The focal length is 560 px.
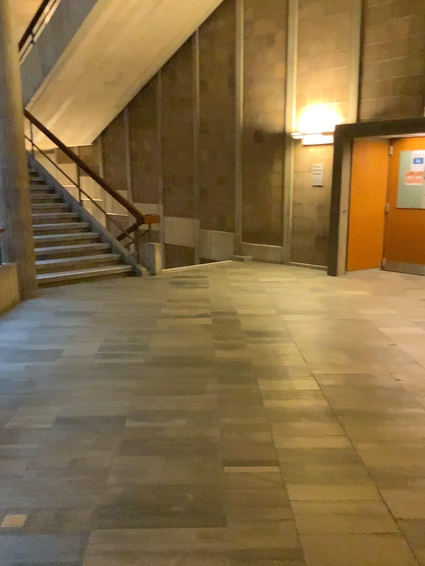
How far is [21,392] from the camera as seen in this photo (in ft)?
13.0

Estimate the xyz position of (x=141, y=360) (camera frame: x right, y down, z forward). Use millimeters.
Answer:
(-588, 652, 4603)

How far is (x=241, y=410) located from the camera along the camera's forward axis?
366 cm

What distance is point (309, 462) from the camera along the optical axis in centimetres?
298

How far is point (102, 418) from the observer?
3.54 metres

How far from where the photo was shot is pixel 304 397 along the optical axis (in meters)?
3.88

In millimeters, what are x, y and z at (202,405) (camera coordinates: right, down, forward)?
(-71, 832, 3745)

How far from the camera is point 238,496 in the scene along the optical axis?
266cm

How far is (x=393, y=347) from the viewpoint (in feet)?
16.1

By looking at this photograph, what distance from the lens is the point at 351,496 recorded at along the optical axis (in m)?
2.66

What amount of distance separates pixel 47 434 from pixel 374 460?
1903mm

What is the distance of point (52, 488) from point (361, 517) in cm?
149

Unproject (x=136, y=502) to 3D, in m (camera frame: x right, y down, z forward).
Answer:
(-0.36, 1.05, 2.62)

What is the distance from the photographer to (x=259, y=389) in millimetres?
4008

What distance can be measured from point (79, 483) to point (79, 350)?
7.26ft
